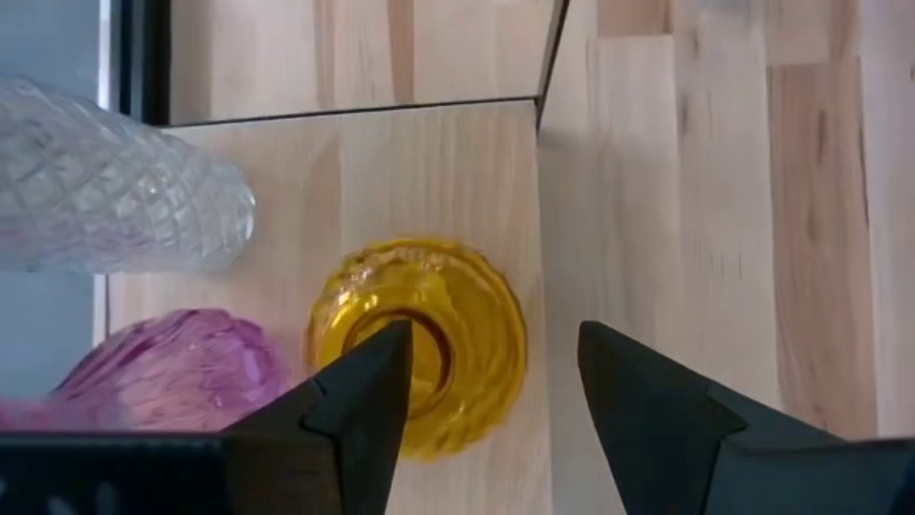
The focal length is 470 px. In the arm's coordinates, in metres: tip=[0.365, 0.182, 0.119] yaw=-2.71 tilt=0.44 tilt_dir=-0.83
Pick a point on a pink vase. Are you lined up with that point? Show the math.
Pink vase: pixel (170, 374)
Spot straight below the gripper: (505, 338)
Gap right in the image ≈ -0.103 m
Gap up in the image ≈ -0.013 m
Image right, in the arm's axes = (cos(yaw), sin(yaw)) = (cos(-2.71), sin(-2.71)) = (-0.908, -0.418)
Image up, in the arm's axes = (-sin(yaw), cos(yaw)) = (0.418, -0.908)
Move = gap right · image right + gap up · image up = -0.103 · (-0.908, -0.418) + (-0.013) · (0.418, -0.908) = (0.088, 0.055) m
Target = tip + move = (0.365, 0.182) + (0.088, 0.055) = (0.453, 0.237) m
Distance to move = √(0.088² + 0.055²) = 0.104 m
Lined up (within 0.02 m)? 0.104 ≥ 0.02, so no
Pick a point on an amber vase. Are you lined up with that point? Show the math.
Amber vase: pixel (472, 356)
Spot straight below the gripper: (505, 338)
Gap right in the image ≈ -0.007 m
Gap up in the image ≈ -0.004 m
Image right, in the arm's axes = (cos(yaw), sin(yaw)) = (cos(-2.71), sin(-2.71)) = (-0.908, -0.418)
Image up, in the arm's axes = (-sin(yaw), cos(yaw)) = (0.418, -0.908)
Move = gap right · image right + gap up · image up = -0.007 · (-0.908, -0.418) + (-0.004) · (0.418, -0.908) = (0.005, 0.007) m
Target = tip + move = (0.365, 0.182) + (0.005, 0.007) = (0.370, 0.189) m
Distance to move = √(0.005² + 0.007²) = 0.009 m
Lined up (within 0.02 m)? 0.009 < 0.02, so yes
